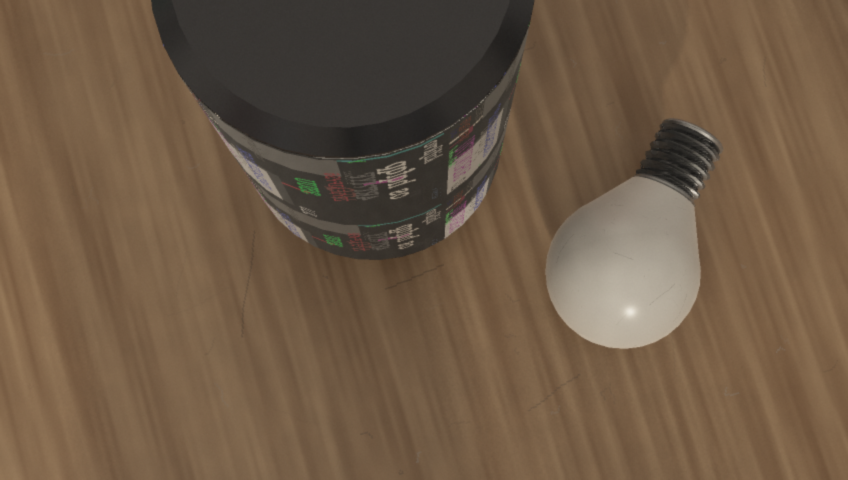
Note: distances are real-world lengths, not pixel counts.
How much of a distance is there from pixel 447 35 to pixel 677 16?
0.475 feet

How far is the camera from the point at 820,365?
0.32 metres

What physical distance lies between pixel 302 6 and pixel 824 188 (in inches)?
6.82

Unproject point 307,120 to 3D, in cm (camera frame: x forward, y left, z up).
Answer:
(20.7, 1.9, 1.9)

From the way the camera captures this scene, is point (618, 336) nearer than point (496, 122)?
No

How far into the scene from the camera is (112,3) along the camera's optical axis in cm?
33.9

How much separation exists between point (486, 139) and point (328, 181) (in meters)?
0.04

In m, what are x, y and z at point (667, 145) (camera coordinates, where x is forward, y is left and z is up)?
(0.307, -0.059, 0.023)

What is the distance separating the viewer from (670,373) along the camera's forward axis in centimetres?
32.2

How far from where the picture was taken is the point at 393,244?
30.2 centimetres

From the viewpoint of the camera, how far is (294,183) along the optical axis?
0.24 metres

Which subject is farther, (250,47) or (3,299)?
(3,299)

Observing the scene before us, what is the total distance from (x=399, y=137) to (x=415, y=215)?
0.212 ft

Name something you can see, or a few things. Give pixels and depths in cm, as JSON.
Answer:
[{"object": "can", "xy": [356, 108], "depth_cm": 20.8}]

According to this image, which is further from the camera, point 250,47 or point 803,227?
point 803,227

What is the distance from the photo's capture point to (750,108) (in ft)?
1.09

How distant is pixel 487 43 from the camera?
0.21 metres

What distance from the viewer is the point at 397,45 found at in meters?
0.21
